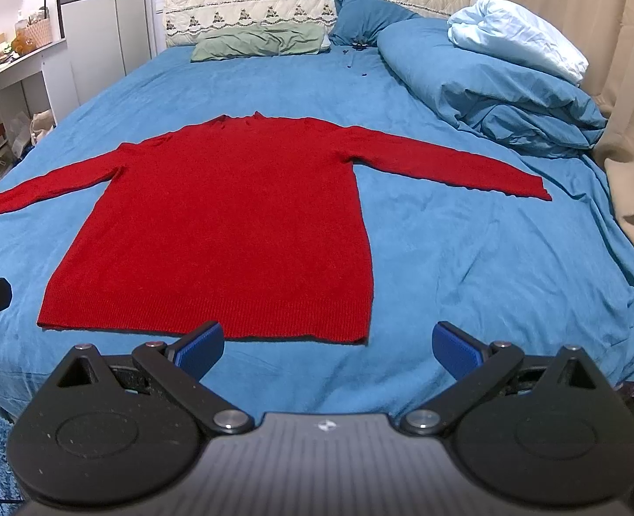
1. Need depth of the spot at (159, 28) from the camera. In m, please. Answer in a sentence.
Seen from the camera, the spot at (159, 28) lies at a depth of 1.429 m.
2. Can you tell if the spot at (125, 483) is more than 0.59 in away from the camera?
yep
